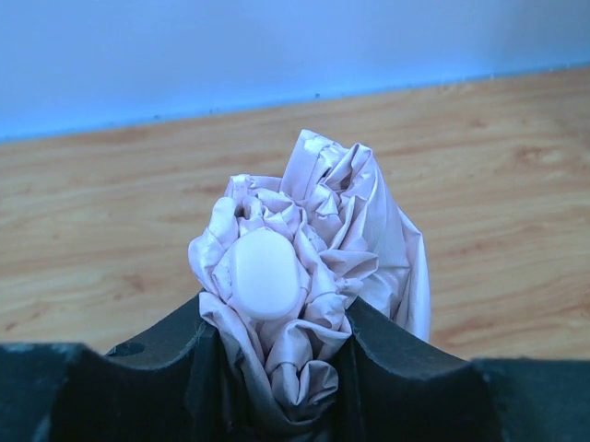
1. What is the true 3D distance from the point at column 405, row 200 to the pale pink folded umbrella at column 318, row 250 (mm)? No need to be exact. Digits only.
345
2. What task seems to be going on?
Gripping what looks like a folded umbrella
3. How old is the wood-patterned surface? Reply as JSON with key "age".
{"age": "can't tell from the photo"}
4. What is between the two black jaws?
A bundle of pale, shiny folded fabric
5. Can you tell if the pale pink folded umbrella at column 318, row 250 is more than 180 mm away from the camera? (yes/no)
No.
6. What's the camera's distance to the point at column 81, row 252 (mm)? No need to be exact. Digits only.
395
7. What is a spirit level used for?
A spirit level shows whether a surface is perfectly horizontal or vertical.
